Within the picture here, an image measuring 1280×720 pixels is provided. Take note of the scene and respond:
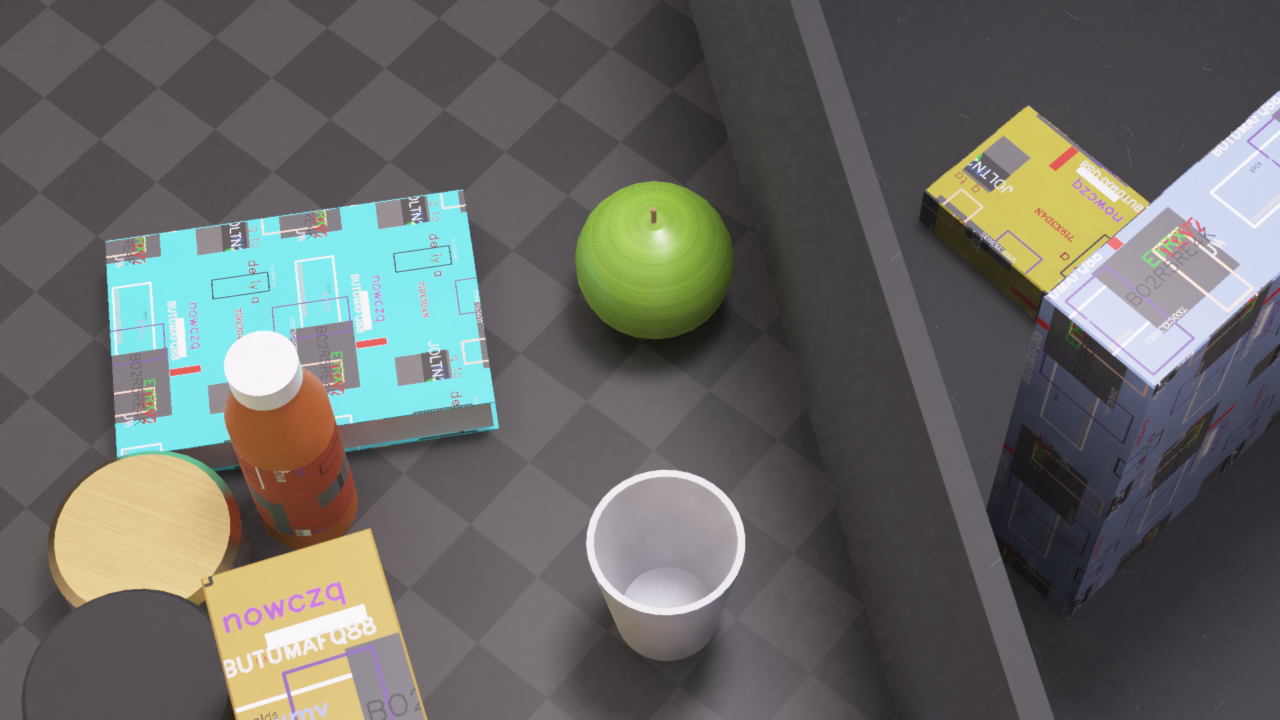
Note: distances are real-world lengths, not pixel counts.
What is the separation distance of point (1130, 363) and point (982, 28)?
1.249 ft

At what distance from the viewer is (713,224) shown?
104.2 cm

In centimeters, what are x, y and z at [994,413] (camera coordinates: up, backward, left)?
(-2.5, -105.4, -16.4)

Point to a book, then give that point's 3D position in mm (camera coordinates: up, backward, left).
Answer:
(318, 289), at (33, -1064, 150)

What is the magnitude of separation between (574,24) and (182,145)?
209 mm

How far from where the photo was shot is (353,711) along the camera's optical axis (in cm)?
75.0

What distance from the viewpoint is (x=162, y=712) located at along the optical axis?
84.8 centimetres

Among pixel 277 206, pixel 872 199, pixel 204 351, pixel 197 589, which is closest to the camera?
pixel 872 199

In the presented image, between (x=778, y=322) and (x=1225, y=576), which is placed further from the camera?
(x=778, y=322)

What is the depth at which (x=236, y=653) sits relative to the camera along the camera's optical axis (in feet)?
2.496

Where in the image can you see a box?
(1028, 207)

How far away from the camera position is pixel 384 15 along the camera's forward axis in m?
1.176

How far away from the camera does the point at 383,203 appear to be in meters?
1.087

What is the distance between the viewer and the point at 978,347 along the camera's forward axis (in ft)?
3.513

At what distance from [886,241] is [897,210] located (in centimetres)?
26.7

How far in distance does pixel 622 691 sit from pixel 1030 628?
0.596 feet

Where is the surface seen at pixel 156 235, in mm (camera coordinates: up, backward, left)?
(59, -1080, 230)

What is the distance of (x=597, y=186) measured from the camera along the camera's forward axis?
112.2cm

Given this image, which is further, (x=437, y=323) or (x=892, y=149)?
(x=892, y=149)
